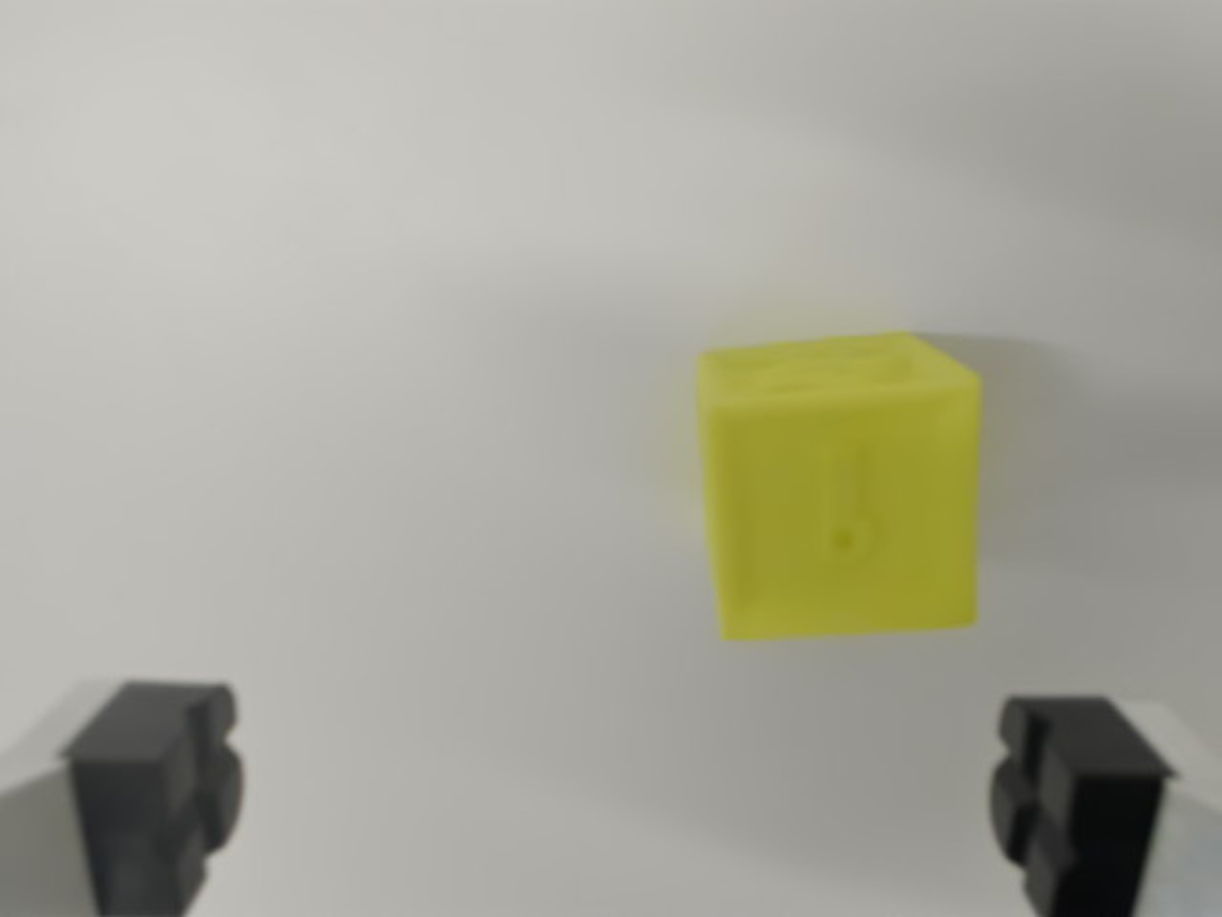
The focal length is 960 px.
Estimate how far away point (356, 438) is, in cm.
25.0
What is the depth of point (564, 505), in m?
0.254
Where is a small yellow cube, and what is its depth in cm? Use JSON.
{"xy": [842, 440], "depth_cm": 19.9}
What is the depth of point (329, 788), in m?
0.279
